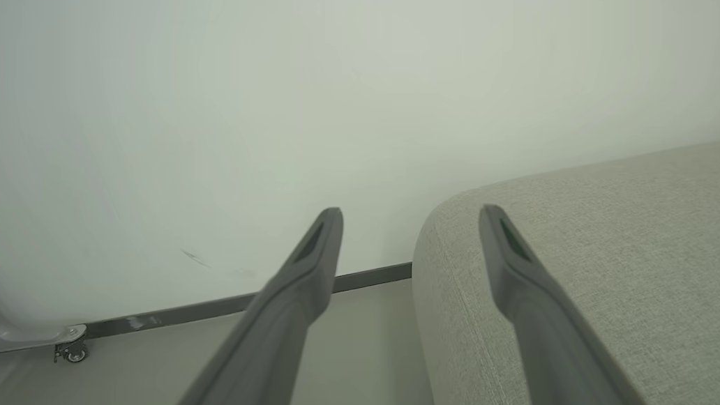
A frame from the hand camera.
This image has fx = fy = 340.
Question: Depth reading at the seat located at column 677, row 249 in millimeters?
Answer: Approx. 254 mm.

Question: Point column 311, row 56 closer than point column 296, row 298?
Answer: No.

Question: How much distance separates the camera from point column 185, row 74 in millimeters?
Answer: Approx. 591 mm.

